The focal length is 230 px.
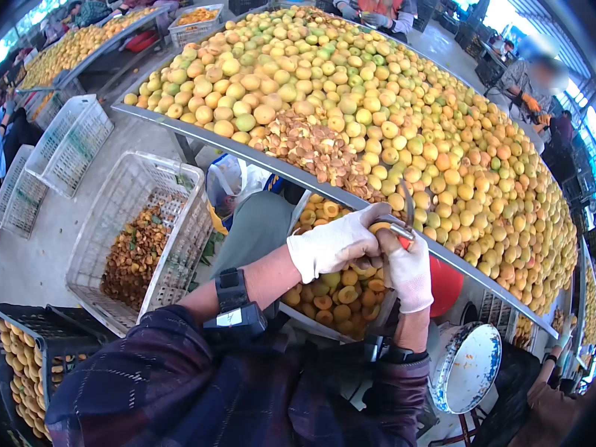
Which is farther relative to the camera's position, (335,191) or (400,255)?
(335,191)

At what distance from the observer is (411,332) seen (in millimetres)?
263

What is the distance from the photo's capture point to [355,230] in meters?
0.269

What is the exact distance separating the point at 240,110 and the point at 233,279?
0.385 meters

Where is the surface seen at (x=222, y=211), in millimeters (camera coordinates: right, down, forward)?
(-267, -45, 777)

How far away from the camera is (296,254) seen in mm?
268

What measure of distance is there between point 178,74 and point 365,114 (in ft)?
1.643

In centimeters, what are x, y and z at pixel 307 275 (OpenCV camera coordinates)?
(1.2, 6.4, 27.8)

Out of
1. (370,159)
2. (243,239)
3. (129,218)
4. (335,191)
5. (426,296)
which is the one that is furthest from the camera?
(129,218)

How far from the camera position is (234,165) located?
0.792 m

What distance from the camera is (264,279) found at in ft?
0.879

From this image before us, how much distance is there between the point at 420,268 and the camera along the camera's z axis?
270 millimetres

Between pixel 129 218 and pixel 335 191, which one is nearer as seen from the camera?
pixel 335 191

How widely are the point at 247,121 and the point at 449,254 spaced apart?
0.540 metres

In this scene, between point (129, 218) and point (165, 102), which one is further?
point (129, 218)

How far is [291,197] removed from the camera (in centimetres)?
88.8

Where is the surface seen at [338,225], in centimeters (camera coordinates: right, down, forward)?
(4.9, 0.2, 27.7)

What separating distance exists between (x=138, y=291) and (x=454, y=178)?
1.083 m

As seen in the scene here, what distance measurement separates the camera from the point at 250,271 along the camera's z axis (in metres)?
0.270

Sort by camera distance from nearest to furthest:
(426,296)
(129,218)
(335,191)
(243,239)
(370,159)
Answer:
(426,296) → (243,239) → (335,191) → (370,159) → (129,218)

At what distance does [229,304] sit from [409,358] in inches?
9.88

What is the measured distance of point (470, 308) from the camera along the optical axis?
0.815 metres

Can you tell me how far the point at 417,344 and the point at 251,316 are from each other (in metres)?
0.226
